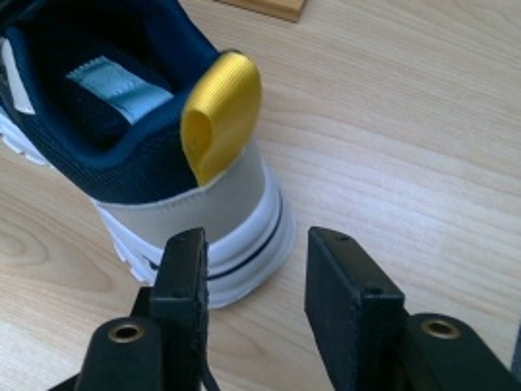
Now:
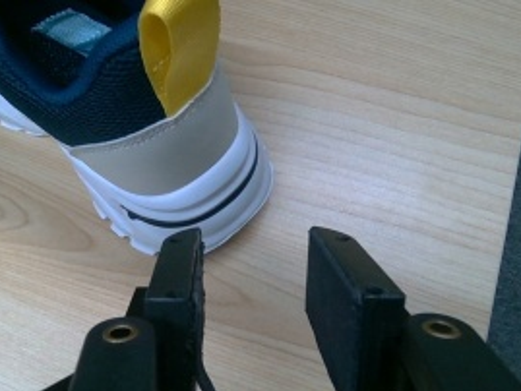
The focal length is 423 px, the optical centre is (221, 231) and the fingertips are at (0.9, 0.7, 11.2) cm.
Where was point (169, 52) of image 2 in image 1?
[208, 137]
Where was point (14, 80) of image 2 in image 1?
[49, 139]
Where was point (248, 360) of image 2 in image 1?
out of view
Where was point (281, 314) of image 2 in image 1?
[296, 370]
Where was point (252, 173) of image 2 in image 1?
[276, 230]
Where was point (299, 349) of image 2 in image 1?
out of view
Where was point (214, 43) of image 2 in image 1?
[251, 125]
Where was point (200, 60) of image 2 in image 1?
[236, 141]
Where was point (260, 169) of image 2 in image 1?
[283, 226]
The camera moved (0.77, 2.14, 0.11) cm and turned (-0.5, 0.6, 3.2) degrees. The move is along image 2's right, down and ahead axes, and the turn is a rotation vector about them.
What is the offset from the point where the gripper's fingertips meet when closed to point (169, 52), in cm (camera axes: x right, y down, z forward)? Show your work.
Same point in image 1: (208, 137)
Lens distortion: small
Without the rotation = (208, 137) rotated by (0.5, -0.6, -3.2) degrees = (198, 134)
Parallax in y = 134 - 52 = 82 px
Pixels from centre = 134 - 231 = -97 px
Depth = (focal length * move down - pixels from centre * move ahead) / parallax = (423 * 2.14 - (-97) * 0.11) / 82 = (905.22 - (-10.67)) / 82 = 915.89 / 82 = 11.2 cm
Right of the camera = (x - centre x) * depth / focal length = (169 - 221) * 11.2 / 423 = -1.4 cm
Down from the camera = (y - centre y) * depth / focal length = (52 - 231) * 11.2 / 423 = -4.7 cm
From the fingertips = (right, down, depth) - fingertips = (-1.4, -4.7, 11.2) - (0.9, 0.7, 11.2) = (-2.3, -5.4, 0.0) cm
Is that point where the fingertips would close? no
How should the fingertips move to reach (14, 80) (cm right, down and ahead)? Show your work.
Same point in image 1: (49, 139)
Lens distortion: small
Without the rotation = (49, 139) rotated by (0.5, -0.6, -3.2) degrees = (38, 145)
Parallax in y = 145 - 80 = 65 px
Pixels from centre = 145 - 231 = -86 px
Depth = (focal length * move down - pixels from centre * move ahead) / parallax = (423 * 2.14 - (-86) * 0.11) / 65 = (905.22 - (-9.46)) / 65 = 914.68 / 65 = 14.1 cm
Right of the camera = (x - centre x) * depth / focal length = (14 - 221) * 14.1 / 423 = -6.9 cm
Down from the camera = (y - centre y) * depth / focal length = (80 - 231) * 14.1 / 423 = -5.0 cm
From the fingertips = (right, down, depth) - fingertips = (-6.9, -5.0, 14.1) - (0.9, 0.7, 11.2) = (-7.8, -5.7, 2.9) cm
Is that point where the fingertips would close? no
